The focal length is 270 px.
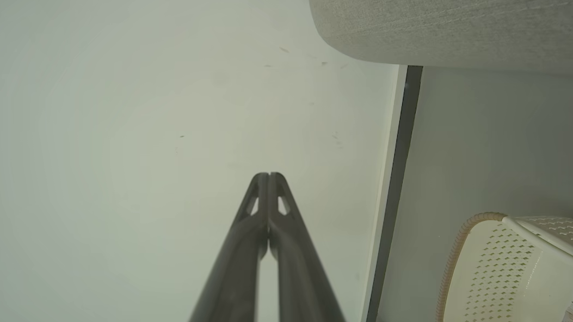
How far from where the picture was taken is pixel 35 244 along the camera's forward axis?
0.653m

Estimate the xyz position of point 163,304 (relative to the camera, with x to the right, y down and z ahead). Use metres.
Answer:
(-0.395, 0.461, 0.817)

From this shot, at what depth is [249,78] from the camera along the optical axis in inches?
23.46

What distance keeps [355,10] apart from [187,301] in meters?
0.908

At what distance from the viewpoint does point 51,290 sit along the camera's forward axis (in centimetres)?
71.9

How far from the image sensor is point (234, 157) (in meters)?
0.663

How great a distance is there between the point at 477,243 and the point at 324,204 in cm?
40.5

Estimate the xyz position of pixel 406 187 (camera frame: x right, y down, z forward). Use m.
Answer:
(0.339, 0.075, 0.759)

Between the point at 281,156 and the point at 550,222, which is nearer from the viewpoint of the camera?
the point at 550,222

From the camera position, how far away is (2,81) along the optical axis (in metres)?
0.505

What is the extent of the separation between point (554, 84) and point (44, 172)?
98.7 cm

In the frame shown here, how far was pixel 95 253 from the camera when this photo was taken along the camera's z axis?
70.0 cm

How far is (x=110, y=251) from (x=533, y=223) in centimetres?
89.7

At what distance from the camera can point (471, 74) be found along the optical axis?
524mm

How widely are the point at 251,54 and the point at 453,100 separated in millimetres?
441

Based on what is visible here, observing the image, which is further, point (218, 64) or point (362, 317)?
point (362, 317)

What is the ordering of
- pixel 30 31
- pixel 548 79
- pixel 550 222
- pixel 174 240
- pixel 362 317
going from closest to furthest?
1. pixel 550 222
2. pixel 548 79
3. pixel 30 31
4. pixel 174 240
5. pixel 362 317

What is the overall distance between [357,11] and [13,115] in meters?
0.701

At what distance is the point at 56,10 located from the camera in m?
0.484

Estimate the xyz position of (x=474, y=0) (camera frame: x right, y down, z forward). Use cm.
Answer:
(10.9, -9.3, 15.5)

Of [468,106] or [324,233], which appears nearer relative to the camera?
[468,106]

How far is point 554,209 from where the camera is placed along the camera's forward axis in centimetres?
40.0

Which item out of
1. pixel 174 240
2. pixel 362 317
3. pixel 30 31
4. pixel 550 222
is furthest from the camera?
pixel 362 317
